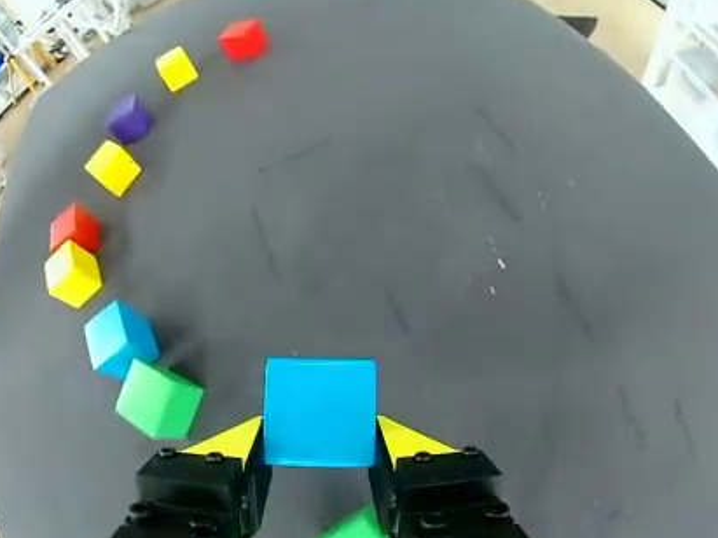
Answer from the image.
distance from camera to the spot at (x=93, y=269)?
8.4 inches

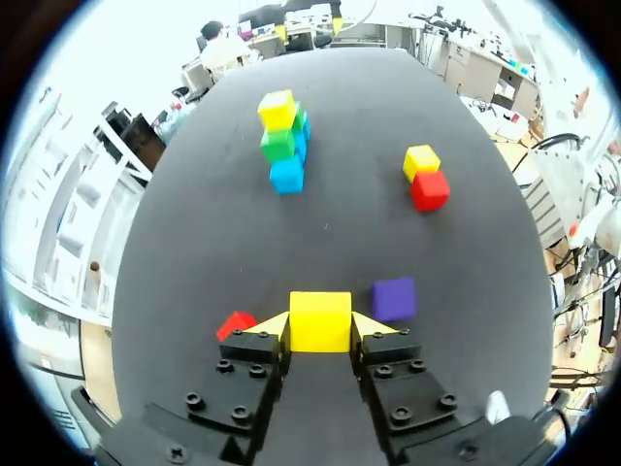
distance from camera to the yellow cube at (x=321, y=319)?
3.9 inches

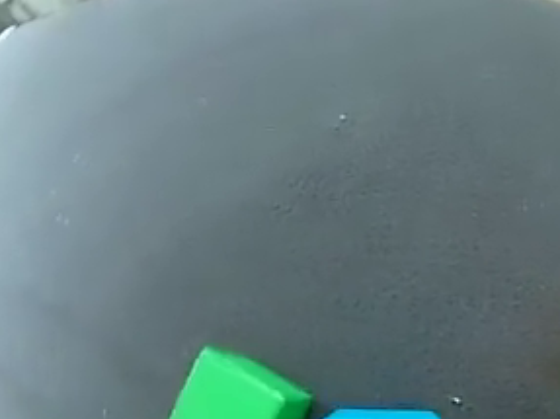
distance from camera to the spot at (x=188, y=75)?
8.7 inches

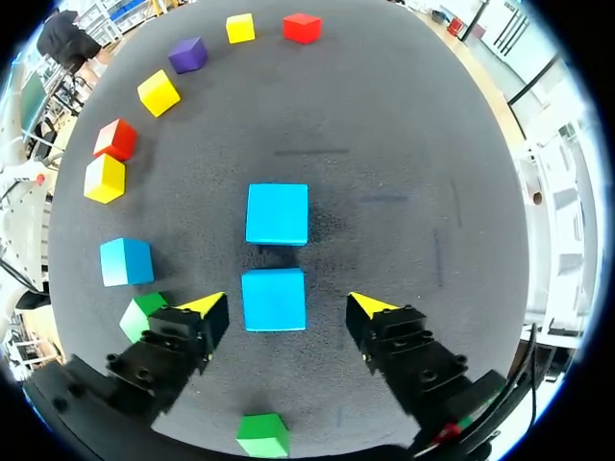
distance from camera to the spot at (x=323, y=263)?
4.9 inches

